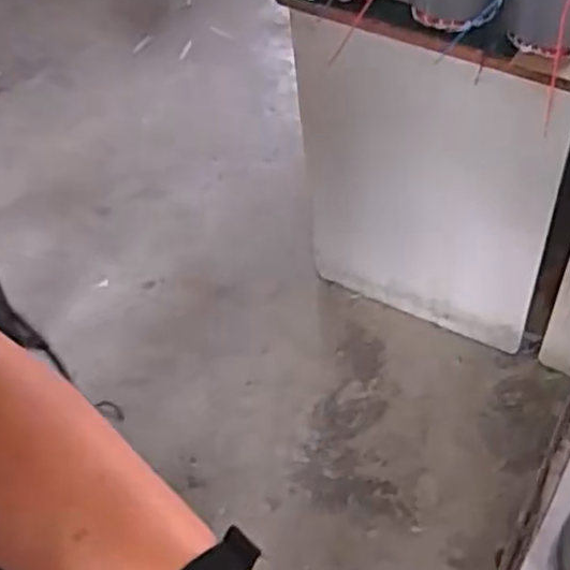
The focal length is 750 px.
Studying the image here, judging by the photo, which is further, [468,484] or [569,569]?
[468,484]

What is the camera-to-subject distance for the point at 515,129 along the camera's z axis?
4.289ft

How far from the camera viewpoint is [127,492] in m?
0.386

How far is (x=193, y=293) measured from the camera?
1942 millimetres

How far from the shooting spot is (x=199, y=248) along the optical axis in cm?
207.0

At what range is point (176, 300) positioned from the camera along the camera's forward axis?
195.1cm

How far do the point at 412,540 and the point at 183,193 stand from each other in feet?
3.985

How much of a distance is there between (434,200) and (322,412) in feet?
1.743

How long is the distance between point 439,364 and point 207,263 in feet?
2.211

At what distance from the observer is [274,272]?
6.291 ft

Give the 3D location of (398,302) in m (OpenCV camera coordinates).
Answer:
(0.287, 0.044, 1.837)

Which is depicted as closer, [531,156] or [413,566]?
[531,156]

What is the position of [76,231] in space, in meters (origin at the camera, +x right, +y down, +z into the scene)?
(-0.584, -0.150, 2.266)

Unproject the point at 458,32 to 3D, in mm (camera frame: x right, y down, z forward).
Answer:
(295, -424, 1245)

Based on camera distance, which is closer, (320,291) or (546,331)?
(546,331)

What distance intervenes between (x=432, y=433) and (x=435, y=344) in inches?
9.88

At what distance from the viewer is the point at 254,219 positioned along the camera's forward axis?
2002 millimetres

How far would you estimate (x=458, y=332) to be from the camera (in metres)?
1.786

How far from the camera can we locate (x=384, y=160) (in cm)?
157.3

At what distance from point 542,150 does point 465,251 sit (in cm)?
35.5

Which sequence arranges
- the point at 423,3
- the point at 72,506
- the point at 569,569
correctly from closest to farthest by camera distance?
the point at 72,506 → the point at 569,569 → the point at 423,3

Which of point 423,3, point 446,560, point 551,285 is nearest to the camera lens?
point 423,3

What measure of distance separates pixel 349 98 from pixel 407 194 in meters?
0.243
